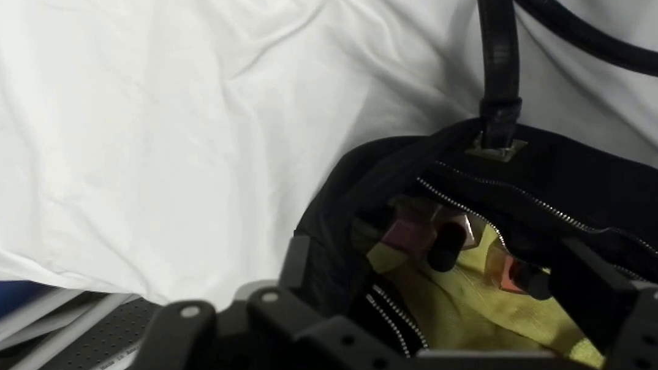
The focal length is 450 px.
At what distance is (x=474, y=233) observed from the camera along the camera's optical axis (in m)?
0.308

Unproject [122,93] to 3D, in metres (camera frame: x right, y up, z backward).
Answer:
(-0.165, 0.073, -0.369)

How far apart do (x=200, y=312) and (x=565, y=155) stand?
215mm

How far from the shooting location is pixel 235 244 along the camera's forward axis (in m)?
0.407

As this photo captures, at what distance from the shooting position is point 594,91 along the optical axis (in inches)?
11.53

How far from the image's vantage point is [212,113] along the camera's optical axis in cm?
35.8

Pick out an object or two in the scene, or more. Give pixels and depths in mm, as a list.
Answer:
- orange bottle [505,274]: 306 mm

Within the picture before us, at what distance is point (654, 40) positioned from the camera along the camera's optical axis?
277 mm

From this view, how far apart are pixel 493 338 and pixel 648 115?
0.188m

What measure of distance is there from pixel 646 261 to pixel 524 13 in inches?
6.56

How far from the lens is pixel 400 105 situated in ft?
1.064

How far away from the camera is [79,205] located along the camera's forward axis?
1.392ft

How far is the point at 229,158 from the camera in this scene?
37.2 centimetres

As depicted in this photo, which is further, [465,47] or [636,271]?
[465,47]

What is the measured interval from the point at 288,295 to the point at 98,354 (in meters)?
0.948

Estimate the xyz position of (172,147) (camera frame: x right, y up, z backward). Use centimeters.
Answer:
(-13.0, 3.1, -38.0)

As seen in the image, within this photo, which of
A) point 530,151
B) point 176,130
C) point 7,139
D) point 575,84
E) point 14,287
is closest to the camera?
point 530,151

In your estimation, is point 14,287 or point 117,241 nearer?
point 117,241
